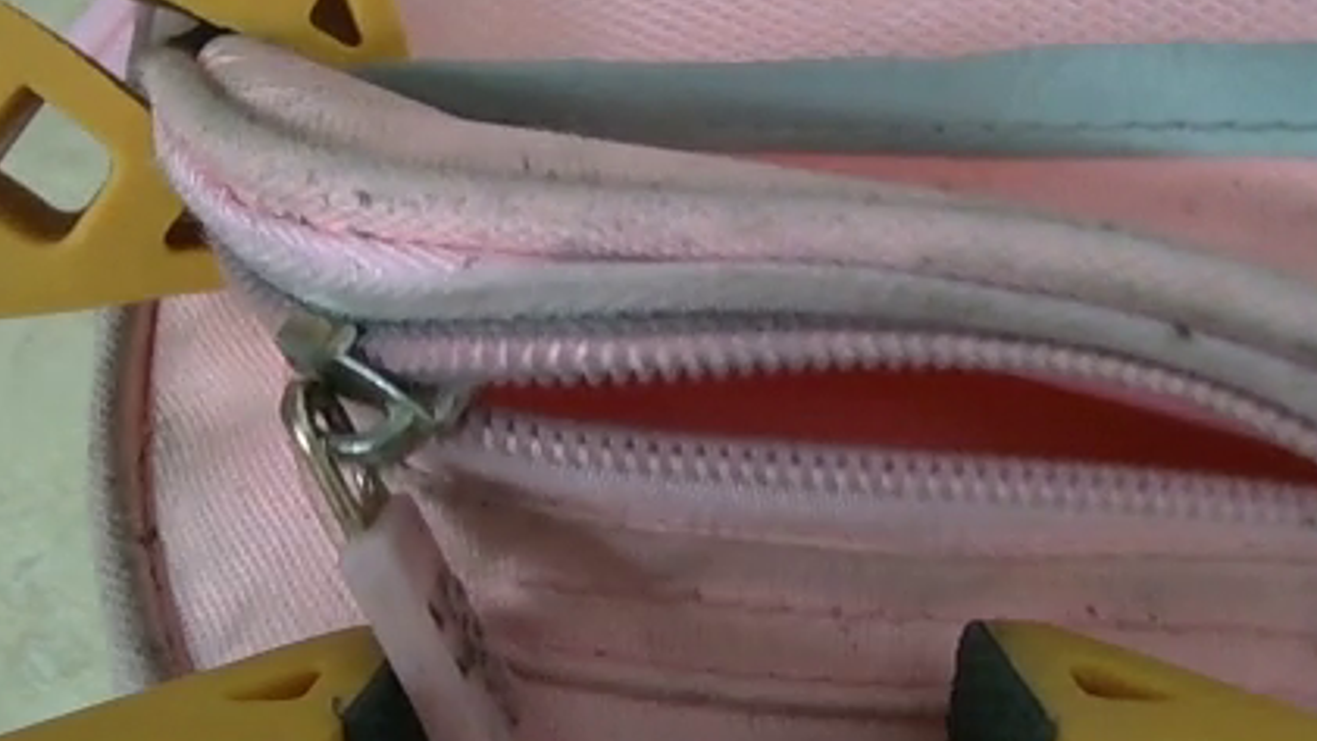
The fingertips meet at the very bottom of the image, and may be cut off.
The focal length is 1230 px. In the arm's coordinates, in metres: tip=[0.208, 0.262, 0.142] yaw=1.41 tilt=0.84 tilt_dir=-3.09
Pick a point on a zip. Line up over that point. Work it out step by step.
Zip: pixel (470, 717)
Going straight down, the gripper lands at: (723, 704)
Gap right in the image ≈ -0.013 m
Gap up in the image ≈ -0.001 m
Image right, in the arm's axes = (cos(yaw), sin(yaw)) = (cos(1.41), sin(1.41)) = (0.160, 0.987)
Image up, in the arm's axes = (-sin(yaw), cos(yaw)) = (-0.987, 0.160)
Move = gap right · image right + gap up · image up = -0.013 · (0.160, 0.987) + (-0.001) · (-0.987, 0.160) = (-0.001, -0.013) m
New position = tip + move = (0.208, 0.262) + (-0.001, -0.013) = (0.207, 0.249) m
Distance to move = √((-0.001)² + (-0.013)²) = 0.013 m
Lined up before moving (within 0.02 m)? 0.013 < 0.02, so yes
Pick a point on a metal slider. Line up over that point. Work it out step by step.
Metal slider: pixel (345, 423)
Going straight down, the gripper lands at: (723, 704)
Gap right in the image ≈ -0.025 m
Gap up in the image ≈ 0.020 m
Image right, in the arm's axes = (cos(yaw), sin(yaw)) = (cos(1.41), sin(1.41)) = (0.160, 0.987)
Image up, in the arm's axes = (-sin(yaw), cos(yaw)) = (-0.987, 0.160)
Move = gap right · image right + gap up · image up = -0.025 · (0.160, 0.987) + 0.020 · (-0.987, 0.160) = (-0.024, -0.021) m
New position = tip + move = (0.208, 0.262) + (-0.024, -0.021) = (0.184, 0.241) m
Distance to move = √((-0.024)² + (-0.021)²) = 0.032 m
Lined up before moving (within 0.02 m)? 0.032 ≥ 0.02, so no
